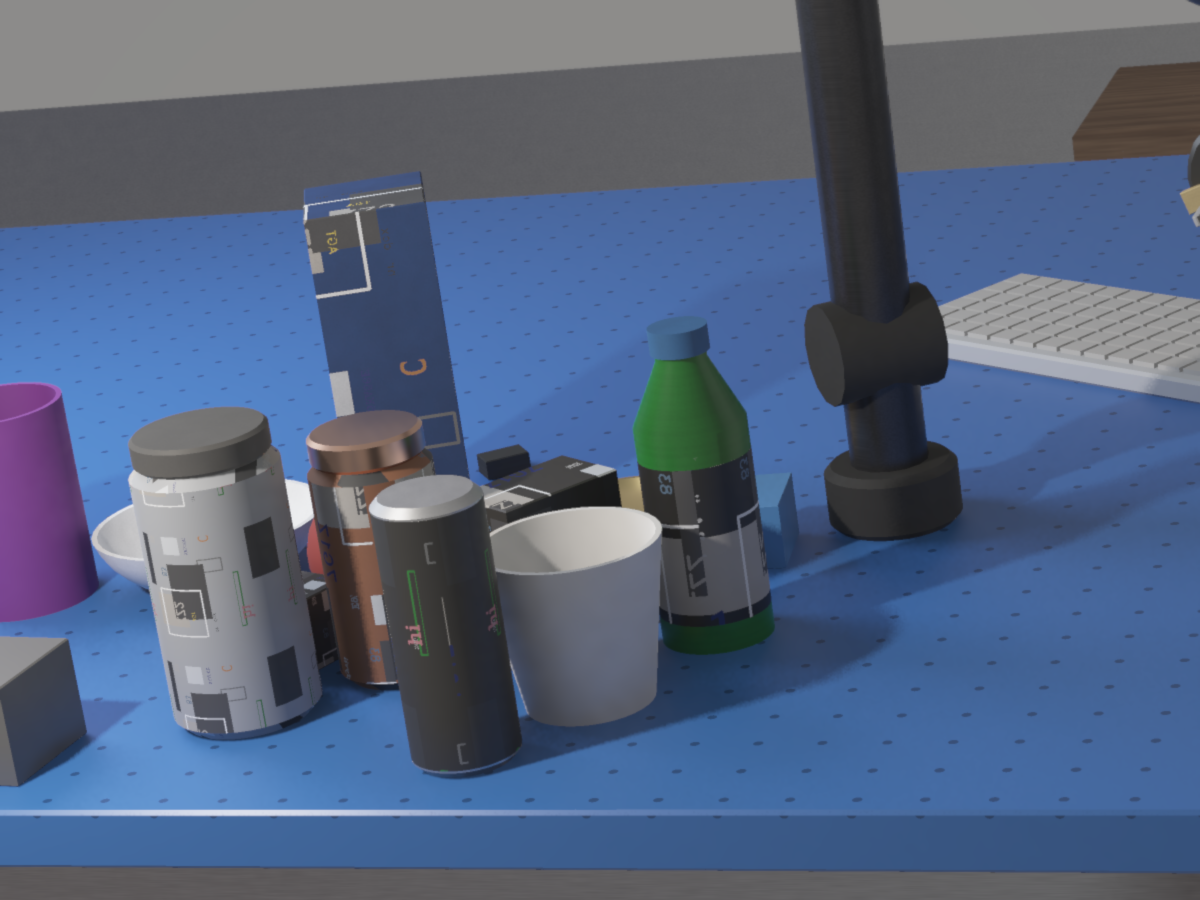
Given the jar at pixel <223, 572> and the block at pixel <503, 461>, return the one farther from the camera.

The block

The can at pixel <446, 625> — depth?

About 1.56 m

How far away from the viewer does the bottle at pixel <701, 497> sit?

About 1.67 m

Range to the spot at <487, 80>?

About 6.51 m

If you measured straight from the can at pixel <446, 625> to the jar at pixel <223, 572> with a ruler, what would you get?

About 0.14 m

So how far away from us is the spot at <576, 475> in this picture?

About 1.72 m

how much further is the spot at <209, 275> than the spot at <419, 778> from the cam

About 0.97 m

Distance, the bottle at pixel <701, 497> to the spot at <191, 487>?

About 0.25 m

